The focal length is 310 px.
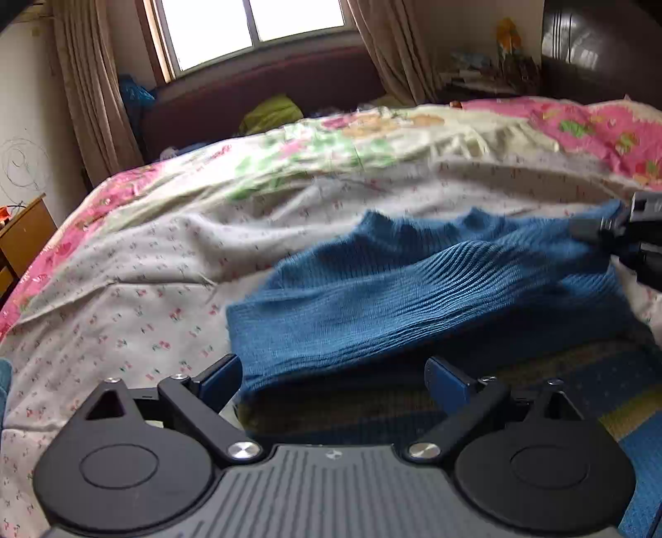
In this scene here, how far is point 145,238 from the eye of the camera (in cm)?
40.9

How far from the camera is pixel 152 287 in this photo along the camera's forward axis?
32.4 centimetres

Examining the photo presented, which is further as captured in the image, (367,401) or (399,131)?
(399,131)

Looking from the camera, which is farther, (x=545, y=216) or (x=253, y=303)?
(x=545, y=216)

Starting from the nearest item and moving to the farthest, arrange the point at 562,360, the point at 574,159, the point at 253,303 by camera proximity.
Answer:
1. the point at 562,360
2. the point at 253,303
3. the point at 574,159

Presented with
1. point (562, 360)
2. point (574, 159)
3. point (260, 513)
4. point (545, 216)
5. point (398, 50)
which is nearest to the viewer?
point (260, 513)

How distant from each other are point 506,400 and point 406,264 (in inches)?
7.81

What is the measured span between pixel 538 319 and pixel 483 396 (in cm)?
13.8

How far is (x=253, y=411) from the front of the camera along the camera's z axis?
0.183 m

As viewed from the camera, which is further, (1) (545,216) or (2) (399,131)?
(2) (399,131)

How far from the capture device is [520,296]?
0.171 metres

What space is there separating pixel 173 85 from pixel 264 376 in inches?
90.84

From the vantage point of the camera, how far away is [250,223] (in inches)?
16.82

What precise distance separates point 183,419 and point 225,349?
189 millimetres

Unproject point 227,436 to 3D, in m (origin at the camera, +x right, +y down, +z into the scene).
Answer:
(-0.026, 0.037, 0.066)

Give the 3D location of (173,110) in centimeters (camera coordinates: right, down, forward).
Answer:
(-107.3, -118.5, 163.3)

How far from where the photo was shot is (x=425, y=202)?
0.368 m

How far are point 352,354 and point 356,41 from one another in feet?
7.005

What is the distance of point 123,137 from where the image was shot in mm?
1573

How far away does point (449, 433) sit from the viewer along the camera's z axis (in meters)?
0.066

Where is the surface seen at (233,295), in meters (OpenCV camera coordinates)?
(-0.102, 0.010, 0.307)

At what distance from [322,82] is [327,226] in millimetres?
1774

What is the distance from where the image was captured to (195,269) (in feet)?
1.144
